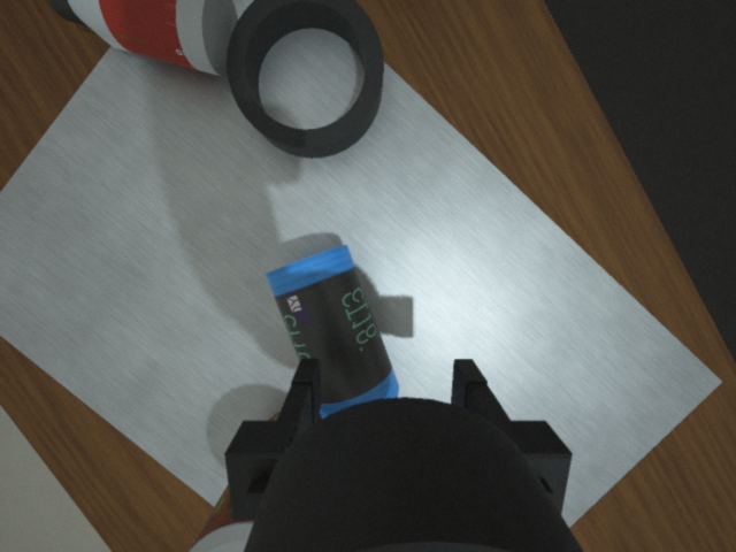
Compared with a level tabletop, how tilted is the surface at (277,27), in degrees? roughly 90°
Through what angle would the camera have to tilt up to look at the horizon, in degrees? roughly 85°
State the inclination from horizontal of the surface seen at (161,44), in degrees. roughly 62°
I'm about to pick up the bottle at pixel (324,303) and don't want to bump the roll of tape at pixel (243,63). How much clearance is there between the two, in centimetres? roughly 6.5 cm
